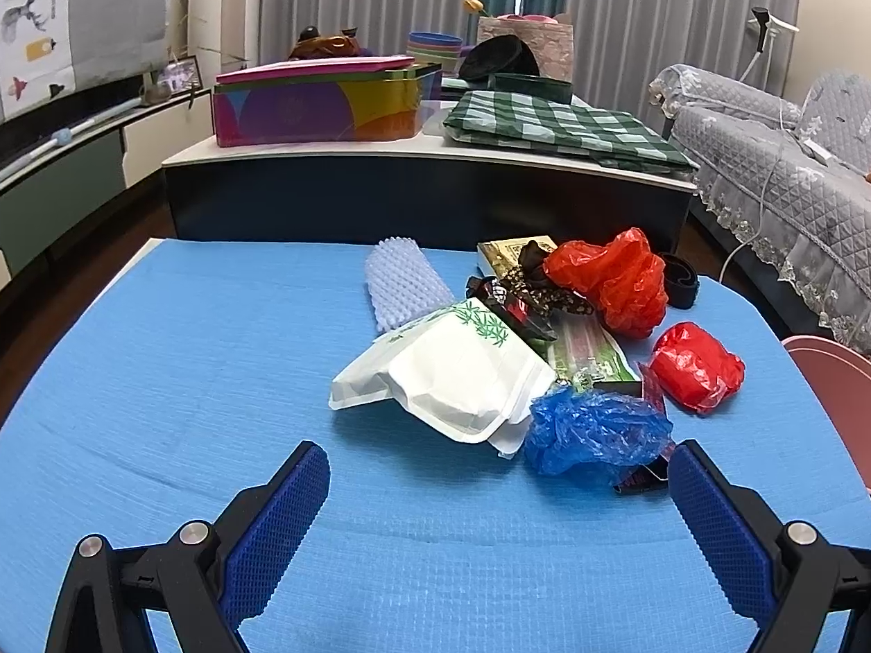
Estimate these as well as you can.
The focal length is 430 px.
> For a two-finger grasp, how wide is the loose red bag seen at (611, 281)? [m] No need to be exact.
0.08 m.
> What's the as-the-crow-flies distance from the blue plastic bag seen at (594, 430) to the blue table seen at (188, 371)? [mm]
278 mm.
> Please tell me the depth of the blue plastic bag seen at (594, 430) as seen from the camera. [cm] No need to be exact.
20 cm.
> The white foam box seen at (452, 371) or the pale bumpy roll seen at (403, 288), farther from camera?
The pale bumpy roll.
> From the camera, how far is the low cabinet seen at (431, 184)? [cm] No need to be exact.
38 cm.
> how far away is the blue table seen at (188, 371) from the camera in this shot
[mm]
250 mm.
